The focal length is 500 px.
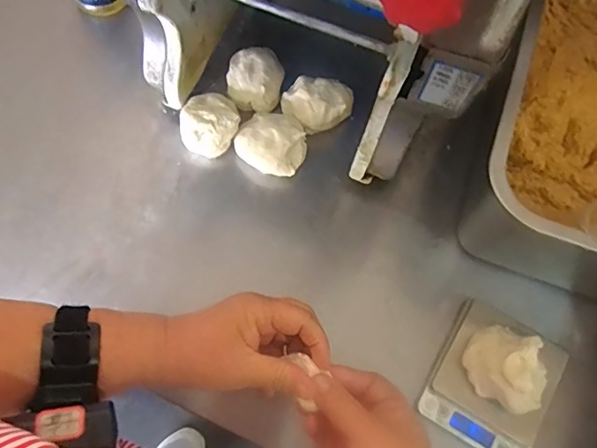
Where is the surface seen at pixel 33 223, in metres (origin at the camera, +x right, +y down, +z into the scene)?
(-0.281, -0.001, 0.516)

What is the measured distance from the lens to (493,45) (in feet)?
0.999

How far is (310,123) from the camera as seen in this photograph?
549 millimetres

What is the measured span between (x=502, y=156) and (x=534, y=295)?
0.626ft

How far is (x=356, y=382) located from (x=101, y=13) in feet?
1.790

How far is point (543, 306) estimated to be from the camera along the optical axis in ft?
1.671

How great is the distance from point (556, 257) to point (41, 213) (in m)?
0.526

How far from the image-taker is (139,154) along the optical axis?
0.550 meters

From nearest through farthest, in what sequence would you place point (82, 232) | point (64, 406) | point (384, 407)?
point (64, 406), point (384, 407), point (82, 232)

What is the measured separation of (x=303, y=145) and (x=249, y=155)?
61mm

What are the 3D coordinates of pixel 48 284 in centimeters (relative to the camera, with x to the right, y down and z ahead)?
(-24.7, 6.0, 48.3)

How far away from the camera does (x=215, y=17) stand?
520mm

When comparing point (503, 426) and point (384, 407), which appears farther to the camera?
point (503, 426)

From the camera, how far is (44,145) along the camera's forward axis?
55.0 centimetres

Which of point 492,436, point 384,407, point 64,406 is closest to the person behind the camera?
point 64,406

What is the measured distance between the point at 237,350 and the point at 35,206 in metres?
0.321

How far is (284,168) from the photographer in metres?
0.530

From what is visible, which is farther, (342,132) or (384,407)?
(342,132)

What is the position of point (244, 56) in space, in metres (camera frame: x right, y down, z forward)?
(-0.061, -0.189, 0.561)

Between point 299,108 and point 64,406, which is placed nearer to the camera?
point 64,406

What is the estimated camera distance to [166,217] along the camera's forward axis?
525mm

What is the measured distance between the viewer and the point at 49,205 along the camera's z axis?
523 mm

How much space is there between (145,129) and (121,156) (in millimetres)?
42
